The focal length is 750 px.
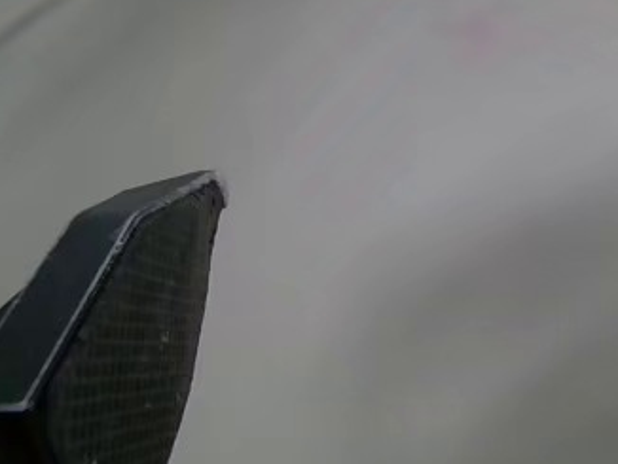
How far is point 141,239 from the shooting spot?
0.253 ft

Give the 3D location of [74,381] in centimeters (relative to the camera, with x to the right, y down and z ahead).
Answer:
(-1.9, 1.2, 6.6)

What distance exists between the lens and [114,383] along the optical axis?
71 mm

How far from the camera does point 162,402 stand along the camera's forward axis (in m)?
0.08

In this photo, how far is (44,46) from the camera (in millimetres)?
285

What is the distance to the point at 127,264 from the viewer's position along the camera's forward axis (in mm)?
74

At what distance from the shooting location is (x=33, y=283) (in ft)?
0.23

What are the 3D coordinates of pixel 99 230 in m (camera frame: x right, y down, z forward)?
(-0.021, 0.000, 0.078)

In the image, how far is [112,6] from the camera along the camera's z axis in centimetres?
28.2

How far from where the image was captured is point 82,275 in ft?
0.23

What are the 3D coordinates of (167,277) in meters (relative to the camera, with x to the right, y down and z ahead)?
(-0.015, 0.005, 0.083)

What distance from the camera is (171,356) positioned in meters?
0.08
